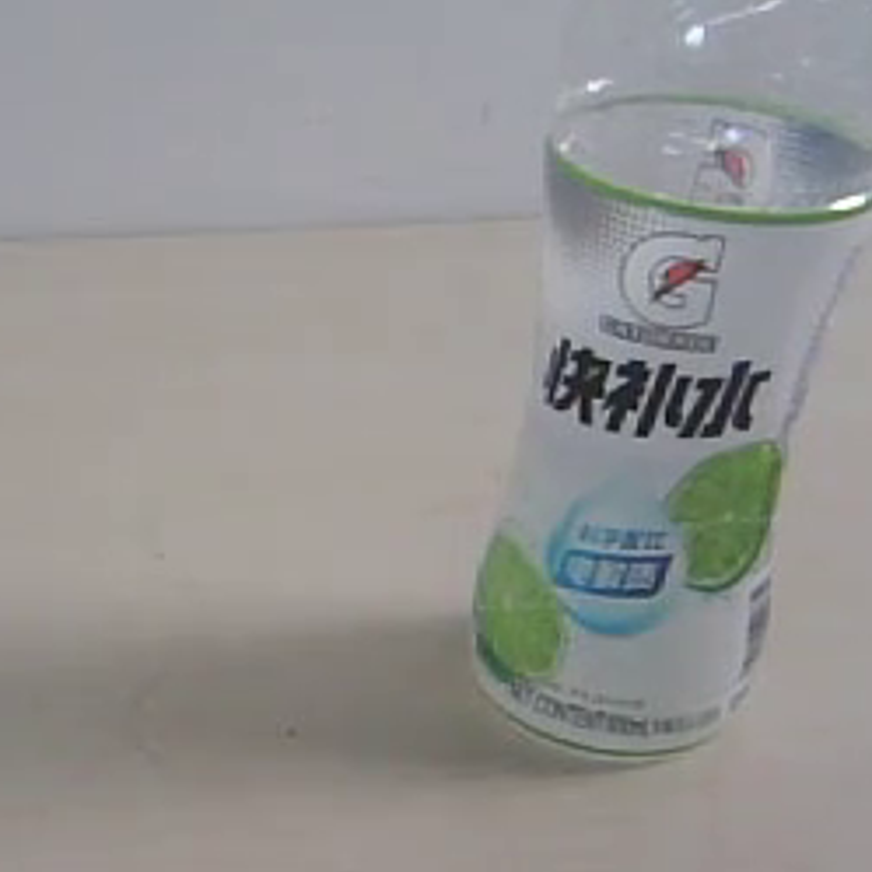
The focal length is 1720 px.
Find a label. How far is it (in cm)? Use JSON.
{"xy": [628, 562], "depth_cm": 38.2}
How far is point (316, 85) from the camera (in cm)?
63.4
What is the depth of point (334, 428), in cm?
54.2
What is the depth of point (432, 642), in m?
0.45
